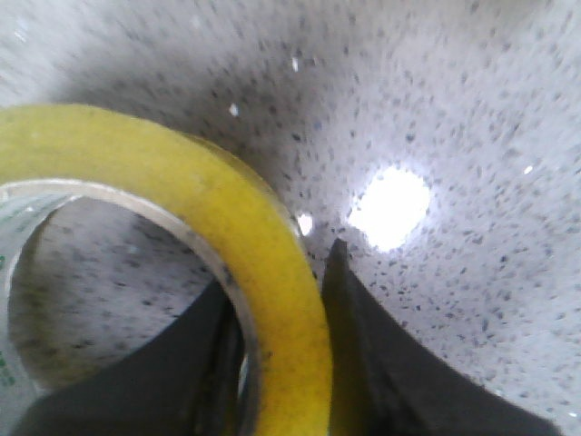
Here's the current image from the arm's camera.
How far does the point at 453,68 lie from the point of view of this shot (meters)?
0.140 m.
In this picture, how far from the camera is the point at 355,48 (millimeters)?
141 mm.
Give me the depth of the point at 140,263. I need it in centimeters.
14.9 cm.
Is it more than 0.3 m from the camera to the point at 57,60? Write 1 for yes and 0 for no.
0
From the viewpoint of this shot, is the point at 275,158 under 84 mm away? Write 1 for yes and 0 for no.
0
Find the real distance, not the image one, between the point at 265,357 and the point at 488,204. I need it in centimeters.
8.9 cm.
